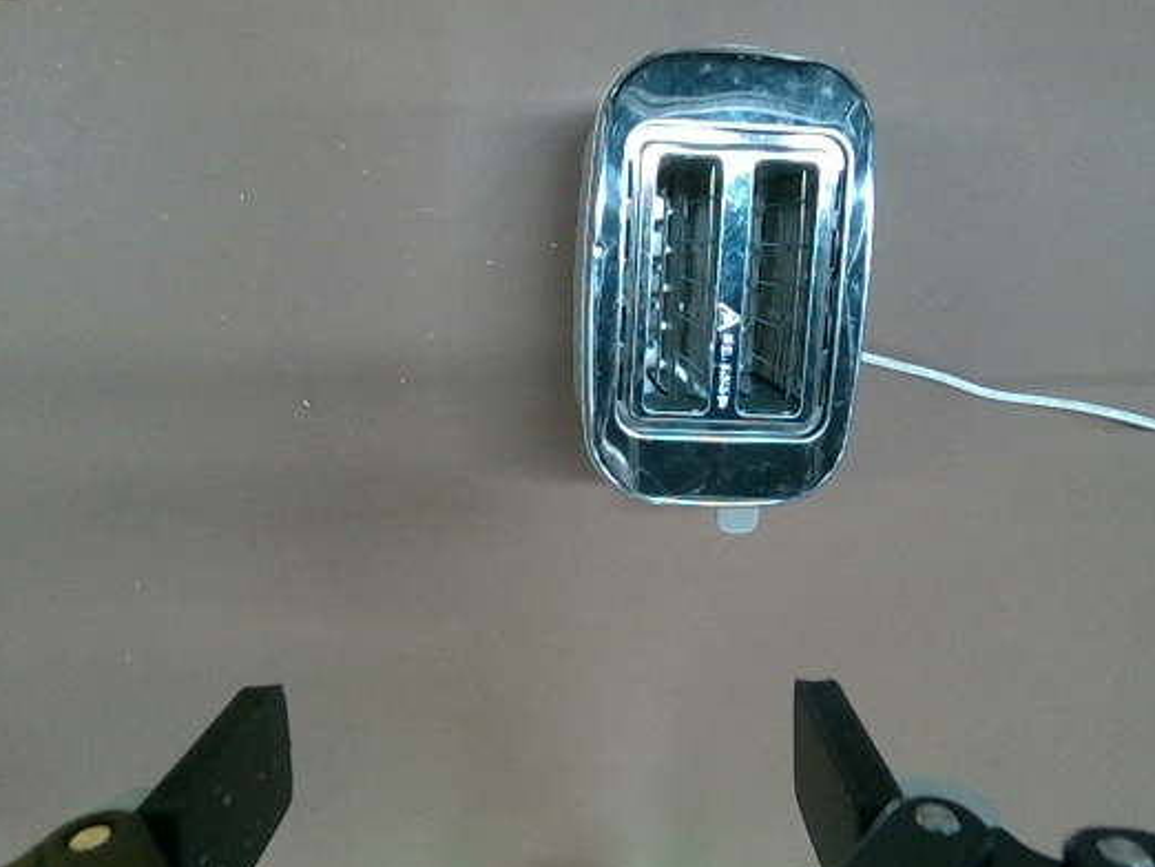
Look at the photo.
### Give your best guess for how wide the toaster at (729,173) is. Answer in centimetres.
15.7 cm.

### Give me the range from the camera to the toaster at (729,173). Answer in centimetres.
45.0 cm.

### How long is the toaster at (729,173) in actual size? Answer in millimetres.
247 mm.

